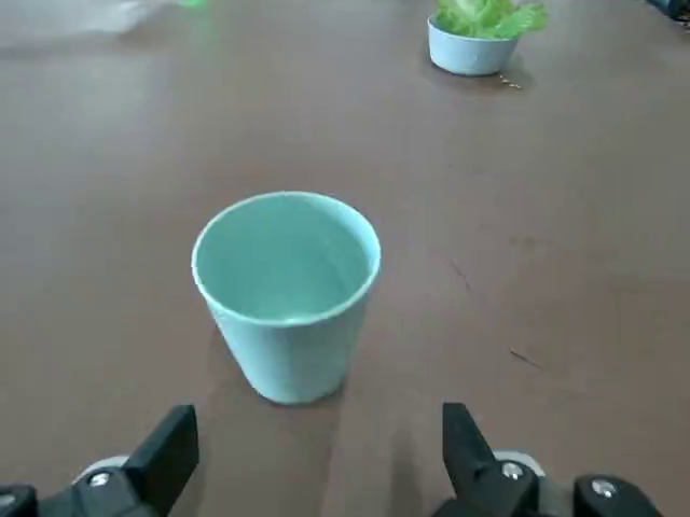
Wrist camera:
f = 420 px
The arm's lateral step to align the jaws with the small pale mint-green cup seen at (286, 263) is 2.3cm to the left.
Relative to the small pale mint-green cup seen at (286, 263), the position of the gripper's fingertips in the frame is lower.
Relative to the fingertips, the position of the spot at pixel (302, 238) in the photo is higher.
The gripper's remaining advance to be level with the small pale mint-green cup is 7.1cm.
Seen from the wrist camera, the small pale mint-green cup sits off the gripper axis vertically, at 4.5cm up.
